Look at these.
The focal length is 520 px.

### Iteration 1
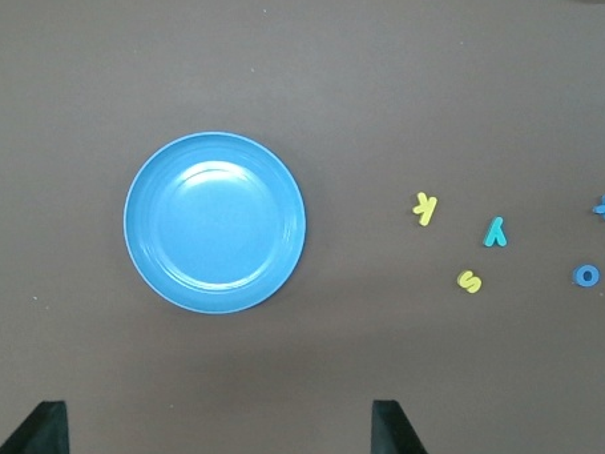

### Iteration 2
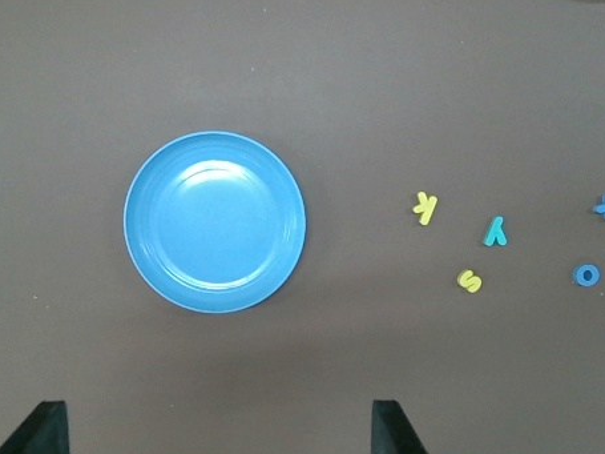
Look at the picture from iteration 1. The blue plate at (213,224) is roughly 20 centimeters across.
